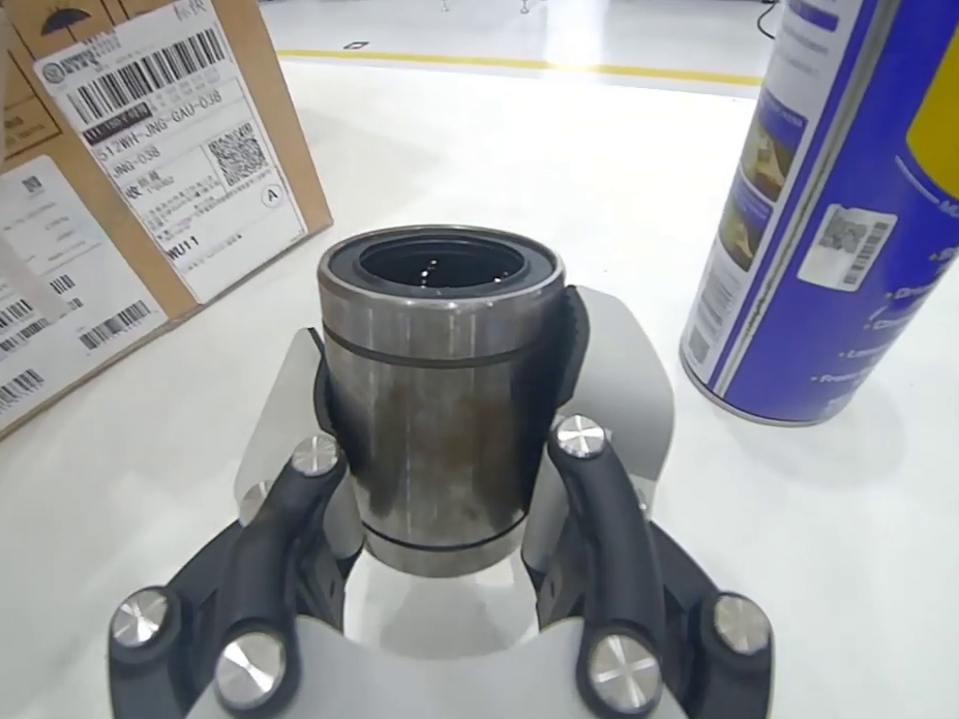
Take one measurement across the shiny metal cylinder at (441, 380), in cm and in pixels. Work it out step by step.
Physical span ≈ 8.2 cm
Edge pixels: (441, 227), (441, 575)
Span in the image = 575 − 227 = 348 px
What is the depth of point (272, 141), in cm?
26.0
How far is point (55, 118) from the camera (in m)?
0.19
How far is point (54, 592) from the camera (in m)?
0.18
